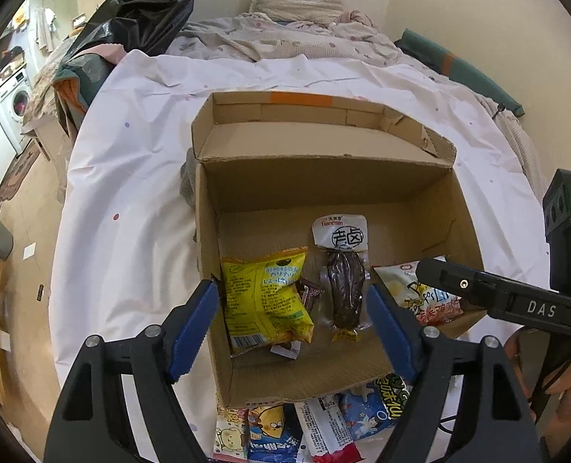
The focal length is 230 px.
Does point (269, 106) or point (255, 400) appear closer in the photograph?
point (255, 400)

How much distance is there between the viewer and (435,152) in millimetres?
247

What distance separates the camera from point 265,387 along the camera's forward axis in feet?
0.489

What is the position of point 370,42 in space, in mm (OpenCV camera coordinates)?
(395, -885, 760)

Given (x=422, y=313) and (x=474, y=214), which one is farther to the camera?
(x=474, y=214)

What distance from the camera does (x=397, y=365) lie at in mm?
69

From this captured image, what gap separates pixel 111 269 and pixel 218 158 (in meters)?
0.211

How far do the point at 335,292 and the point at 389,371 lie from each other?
4.31 inches

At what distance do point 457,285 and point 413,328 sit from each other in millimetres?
67

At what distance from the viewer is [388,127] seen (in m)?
0.336

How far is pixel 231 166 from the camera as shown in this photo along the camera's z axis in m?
0.177

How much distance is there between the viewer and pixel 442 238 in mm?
252

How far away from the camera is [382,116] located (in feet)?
1.132

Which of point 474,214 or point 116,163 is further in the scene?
point 474,214

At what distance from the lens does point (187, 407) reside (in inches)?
6.76

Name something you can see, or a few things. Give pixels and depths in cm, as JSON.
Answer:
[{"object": "yellow snack bag", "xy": [265, 300], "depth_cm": 19.3}]

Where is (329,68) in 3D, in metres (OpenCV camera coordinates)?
(0.137, -0.521, 0.601)

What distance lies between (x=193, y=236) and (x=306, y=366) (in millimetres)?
201
